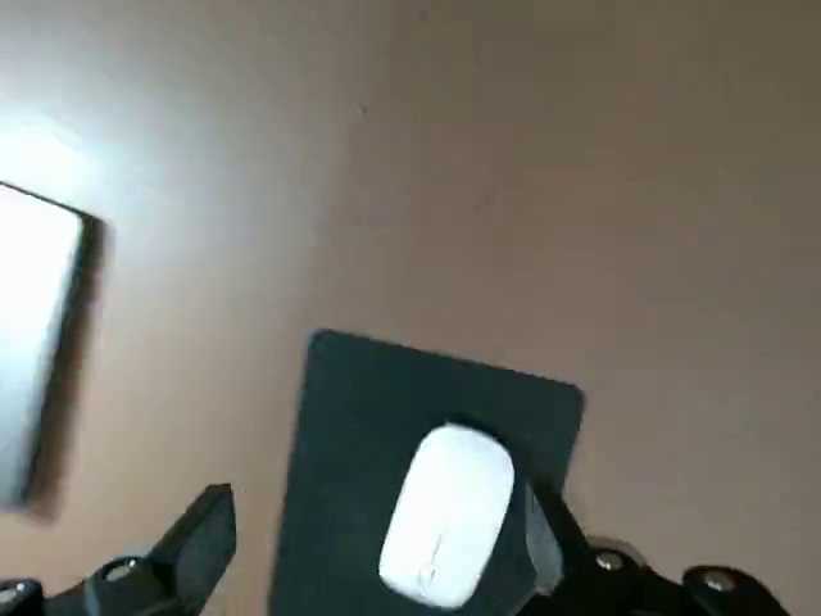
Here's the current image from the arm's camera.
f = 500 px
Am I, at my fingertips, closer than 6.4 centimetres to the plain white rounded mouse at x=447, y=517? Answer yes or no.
no

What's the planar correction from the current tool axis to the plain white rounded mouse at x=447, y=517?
2.7 centimetres to the right; 6.8 centimetres down

